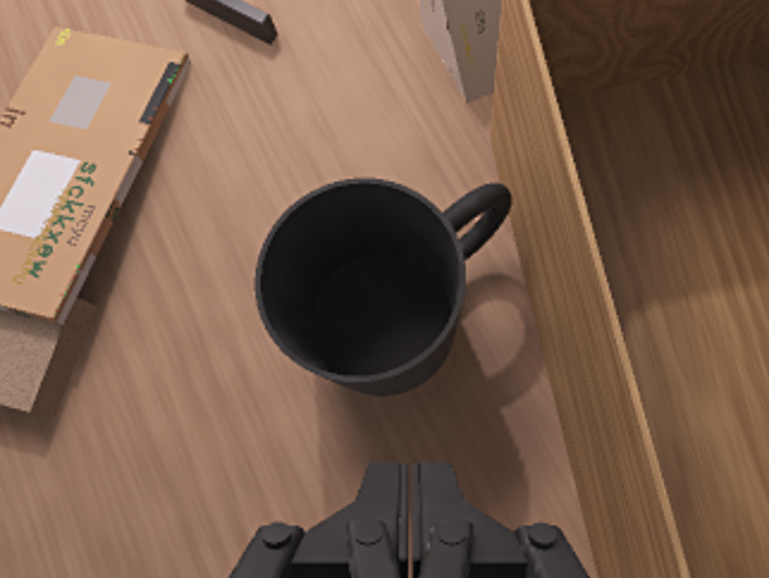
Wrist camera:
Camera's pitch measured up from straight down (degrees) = 16 degrees
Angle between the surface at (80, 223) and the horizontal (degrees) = 8 degrees
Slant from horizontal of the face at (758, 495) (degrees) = 0 degrees
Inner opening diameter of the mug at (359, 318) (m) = 0.074 m
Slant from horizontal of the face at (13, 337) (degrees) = 0 degrees
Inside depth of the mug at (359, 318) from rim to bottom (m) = 0.075 m
